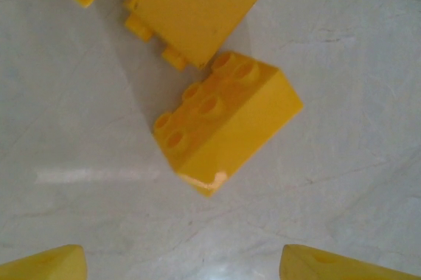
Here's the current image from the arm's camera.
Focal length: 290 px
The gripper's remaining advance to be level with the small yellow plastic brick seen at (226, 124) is 1.9 cm.
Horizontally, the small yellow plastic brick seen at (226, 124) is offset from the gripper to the right.
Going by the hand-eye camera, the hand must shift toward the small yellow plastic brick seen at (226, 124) up.
